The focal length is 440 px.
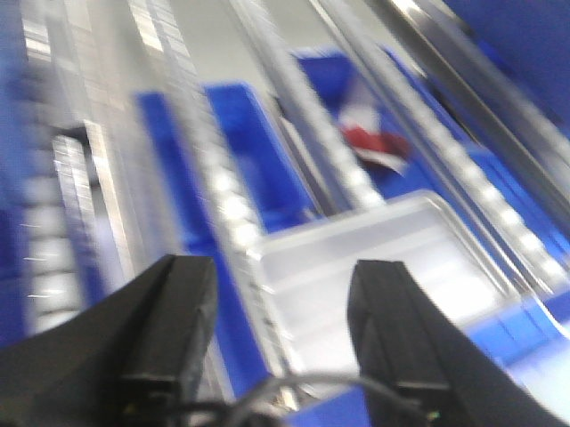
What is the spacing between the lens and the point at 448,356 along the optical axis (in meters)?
0.08

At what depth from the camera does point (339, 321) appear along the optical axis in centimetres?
36.0

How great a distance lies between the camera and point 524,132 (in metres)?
0.59

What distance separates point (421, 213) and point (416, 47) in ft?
1.22

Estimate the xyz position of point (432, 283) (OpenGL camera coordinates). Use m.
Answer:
(0.144, -0.081, -0.401)

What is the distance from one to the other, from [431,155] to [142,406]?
555 millimetres

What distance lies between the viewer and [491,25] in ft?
2.09

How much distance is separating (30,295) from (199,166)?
20.5 cm

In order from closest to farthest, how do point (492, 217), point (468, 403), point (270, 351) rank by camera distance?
point (468, 403), point (270, 351), point (492, 217)

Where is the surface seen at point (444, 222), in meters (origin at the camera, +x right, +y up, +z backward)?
(0.173, -0.029, -0.446)

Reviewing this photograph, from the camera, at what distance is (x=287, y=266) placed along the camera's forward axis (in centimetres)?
38.5

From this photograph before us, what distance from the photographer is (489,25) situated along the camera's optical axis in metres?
0.64

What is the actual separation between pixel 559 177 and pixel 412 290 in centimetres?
56.1

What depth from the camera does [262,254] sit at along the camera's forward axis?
38.5cm

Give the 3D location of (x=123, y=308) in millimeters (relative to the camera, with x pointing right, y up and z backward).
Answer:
(-30, -23, -89)

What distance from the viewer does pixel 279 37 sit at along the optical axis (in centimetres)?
69.5

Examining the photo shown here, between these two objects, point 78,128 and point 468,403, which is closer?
point 468,403

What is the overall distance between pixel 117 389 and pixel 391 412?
0.05 metres

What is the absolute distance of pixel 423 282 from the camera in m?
0.40

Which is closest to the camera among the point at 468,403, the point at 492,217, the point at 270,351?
the point at 468,403

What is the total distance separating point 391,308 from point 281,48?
0.64 metres

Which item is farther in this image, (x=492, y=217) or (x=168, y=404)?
(x=492, y=217)

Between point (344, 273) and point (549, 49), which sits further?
point (549, 49)
